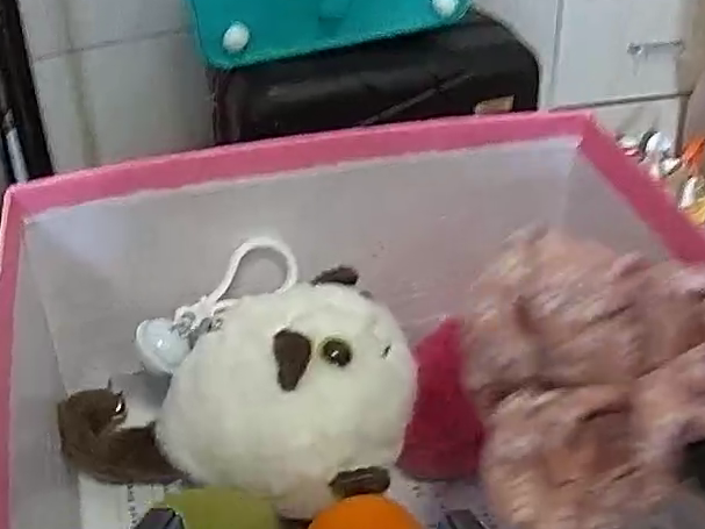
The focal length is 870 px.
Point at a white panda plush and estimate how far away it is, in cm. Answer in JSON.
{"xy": [294, 400], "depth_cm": 25.4}
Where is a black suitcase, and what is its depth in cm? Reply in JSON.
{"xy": [474, 64], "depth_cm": 90.2}
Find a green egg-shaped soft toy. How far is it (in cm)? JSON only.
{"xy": [229, 526], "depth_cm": 24.8}
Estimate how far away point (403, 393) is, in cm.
26.8
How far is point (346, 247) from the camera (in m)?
0.31
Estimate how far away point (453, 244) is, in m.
0.32
